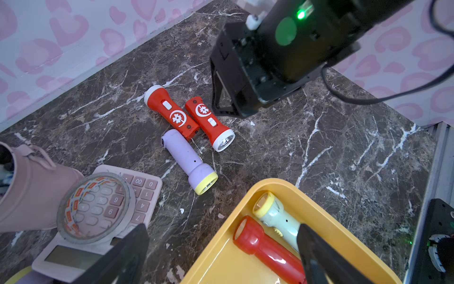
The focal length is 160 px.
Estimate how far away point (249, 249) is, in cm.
23.1
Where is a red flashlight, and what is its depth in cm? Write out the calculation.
Location: (158, 101)
Edges: (148, 89), (194, 135)
Size in pixels = √((194 − 148)² + (135 − 89)²) = 65 px
Actual size ≈ 11.8 cm
Distance from the camera = focal length × actual size ÷ size in pixels = 160 × 11.8 ÷ 65 = 29.0 cm
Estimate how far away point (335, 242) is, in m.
0.249
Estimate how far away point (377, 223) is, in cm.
29.8
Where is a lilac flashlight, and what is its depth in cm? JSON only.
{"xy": [202, 179], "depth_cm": 25.3}
